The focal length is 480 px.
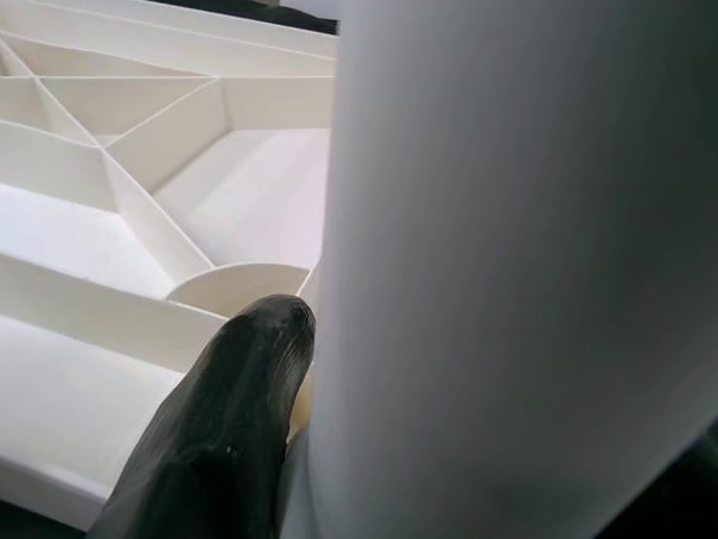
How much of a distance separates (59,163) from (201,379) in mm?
159

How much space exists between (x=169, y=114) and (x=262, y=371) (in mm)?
177

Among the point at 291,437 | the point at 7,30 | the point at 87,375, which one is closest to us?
the point at 291,437

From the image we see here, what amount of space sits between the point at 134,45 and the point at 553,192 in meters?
0.304

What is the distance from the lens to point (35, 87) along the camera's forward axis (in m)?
0.203

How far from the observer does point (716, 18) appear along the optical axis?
0.030m

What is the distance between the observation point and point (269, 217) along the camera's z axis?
192 millimetres

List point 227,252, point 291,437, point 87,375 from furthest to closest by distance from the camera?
point 227,252 → point 87,375 → point 291,437

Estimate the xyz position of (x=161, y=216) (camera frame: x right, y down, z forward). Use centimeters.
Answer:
(-6.6, -1.8, 15.9)

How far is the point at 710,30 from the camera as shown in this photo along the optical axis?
1.21 inches

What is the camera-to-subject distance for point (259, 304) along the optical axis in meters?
0.093

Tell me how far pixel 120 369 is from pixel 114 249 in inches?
1.96

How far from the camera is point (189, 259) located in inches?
5.80

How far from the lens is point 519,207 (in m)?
0.044

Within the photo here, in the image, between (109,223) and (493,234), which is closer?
(493,234)

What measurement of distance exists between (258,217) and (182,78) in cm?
9.5

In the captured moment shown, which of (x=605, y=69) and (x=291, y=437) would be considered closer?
(x=605, y=69)

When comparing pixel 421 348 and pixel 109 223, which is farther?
pixel 109 223

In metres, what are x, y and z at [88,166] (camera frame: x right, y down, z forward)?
(-0.104, -0.039, 0.181)

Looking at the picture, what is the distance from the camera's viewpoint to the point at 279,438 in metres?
0.065

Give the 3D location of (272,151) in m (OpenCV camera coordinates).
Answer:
(-0.042, -0.057, 0.228)

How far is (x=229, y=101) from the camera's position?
0.241m

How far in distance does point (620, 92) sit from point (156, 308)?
0.383ft
